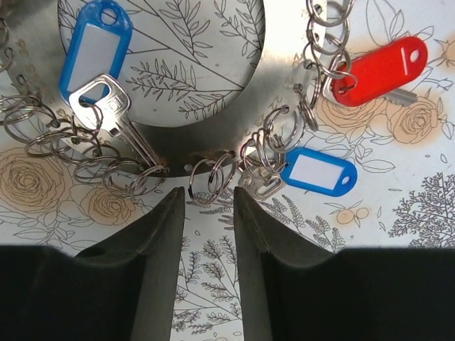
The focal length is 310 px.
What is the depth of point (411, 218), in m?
0.20
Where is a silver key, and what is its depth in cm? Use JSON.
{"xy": [114, 106], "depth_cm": 14.6}
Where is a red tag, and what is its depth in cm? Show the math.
Position in the image: (391, 67)
Opposite edges: (334, 93), (426, 50)
Span in the image = sqrt((426 - 334)^2 + (93 - 50)^2) = 102 px
Real span ≈ 4.9 cm
Distance from the camera = focal length * real span / span in the image = 310 * 4.9 / 102 = 14.9 cm
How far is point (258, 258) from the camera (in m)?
0.07
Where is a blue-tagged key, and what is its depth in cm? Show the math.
Position in the image: (314, 170)
Opposite edges: (314, 191), (325, 154)
Span in the image = sqrt((325 - 314)^2 + (191 - 154)^2) = 39 px
Real span ≈ 2.2 cm
Distance from the camera = focal length * real span / span in the image = 310 * 2.2 / 39 = 17.5 cm
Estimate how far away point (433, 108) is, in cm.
16.5
